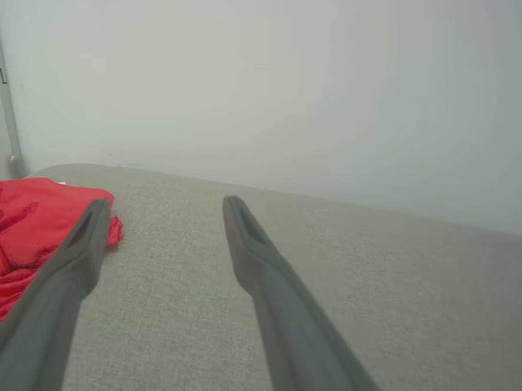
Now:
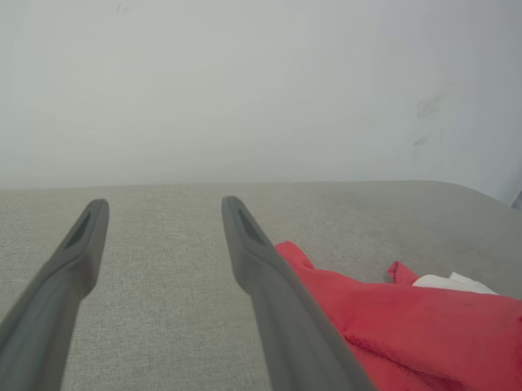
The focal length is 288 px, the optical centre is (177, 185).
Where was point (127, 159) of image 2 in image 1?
[260, 167]
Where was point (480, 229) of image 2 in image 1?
out of view
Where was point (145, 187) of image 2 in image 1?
[287, 193]
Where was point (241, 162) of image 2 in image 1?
[376, 190]
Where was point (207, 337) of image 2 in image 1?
[372, 331]
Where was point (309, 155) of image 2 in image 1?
[459, 196]
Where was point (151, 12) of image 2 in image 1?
[318, 34]
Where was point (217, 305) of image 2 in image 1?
[378, 308]
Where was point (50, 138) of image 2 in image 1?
[197, 136]
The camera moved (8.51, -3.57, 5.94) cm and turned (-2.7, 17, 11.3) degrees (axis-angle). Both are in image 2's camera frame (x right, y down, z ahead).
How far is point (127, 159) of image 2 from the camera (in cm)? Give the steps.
Match in image 1: (260, 167)
Lens distortion: small
Corrected for the turn = (260, 167) rotated by (2.7, -17, -11.3) degrees = (167, 147)
Disparity in x = 167 - 127 = 40 px
Pixels from centre = 167 - 177 = -10 px
Depth = (focal length * move right - pixels from centre * move ahead) / disparity = (288 * 8.51 - (-10) * 5.94) / 40 = (2450.88 - (-59.4)) / 40 = 2510.28 / 40 = 62.8 cm
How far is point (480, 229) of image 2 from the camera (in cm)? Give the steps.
Match in image 1: out of view, so can't triangulate
Estimated depth ≈ 39.0 cm
